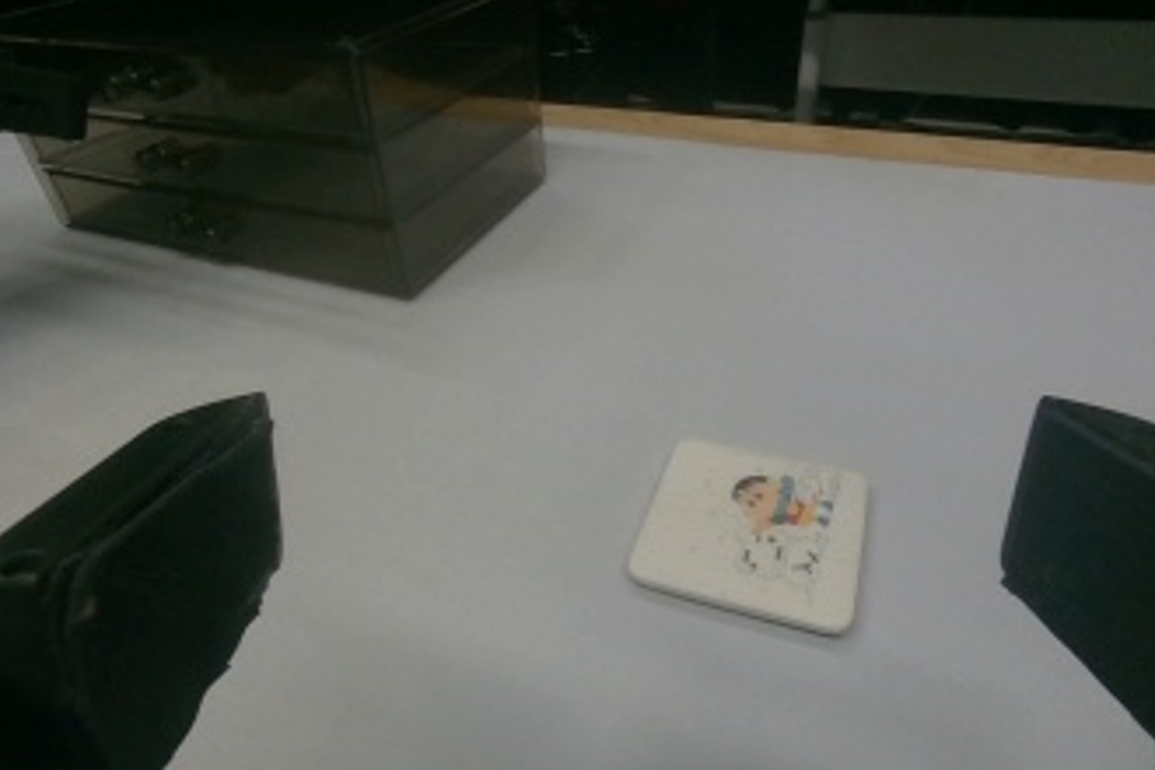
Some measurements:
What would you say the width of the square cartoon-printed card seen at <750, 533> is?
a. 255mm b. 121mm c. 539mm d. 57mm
d

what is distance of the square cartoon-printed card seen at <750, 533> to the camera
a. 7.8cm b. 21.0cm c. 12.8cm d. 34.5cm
b

